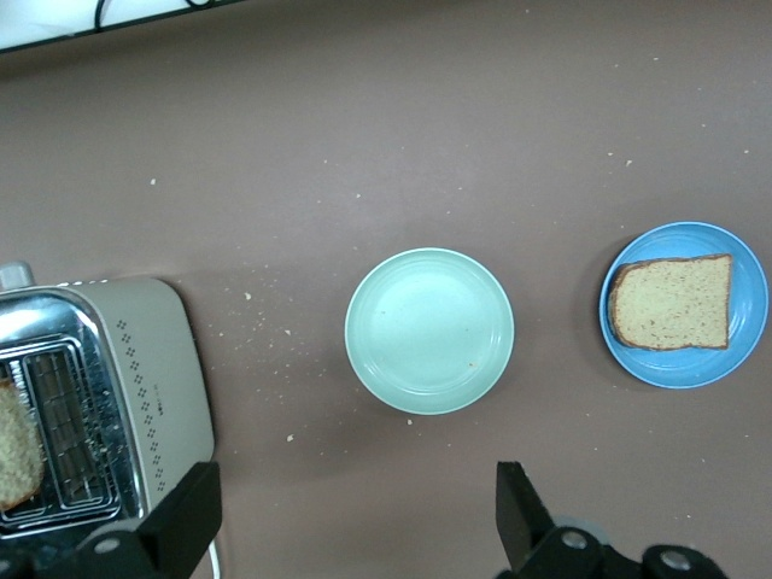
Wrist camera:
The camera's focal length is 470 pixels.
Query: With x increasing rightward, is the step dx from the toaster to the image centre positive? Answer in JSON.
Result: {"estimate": "yes"}
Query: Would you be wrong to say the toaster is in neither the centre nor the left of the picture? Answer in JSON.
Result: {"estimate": "yes"}
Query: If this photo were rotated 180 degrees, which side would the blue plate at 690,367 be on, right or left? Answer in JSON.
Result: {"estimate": "left"}
